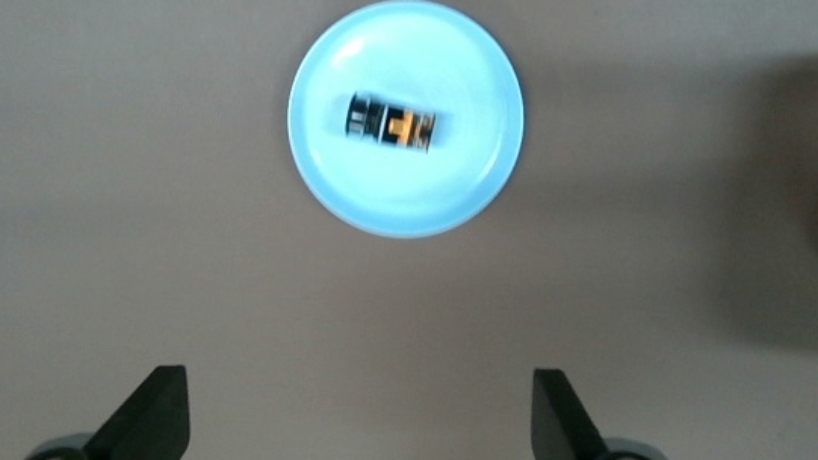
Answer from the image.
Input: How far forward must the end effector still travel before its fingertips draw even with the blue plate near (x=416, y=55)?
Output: around 31.2 centimetres
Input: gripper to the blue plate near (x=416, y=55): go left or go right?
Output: right
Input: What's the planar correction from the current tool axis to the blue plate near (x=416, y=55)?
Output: right: 2.6 centimetres, then up: 13.3 centimetres
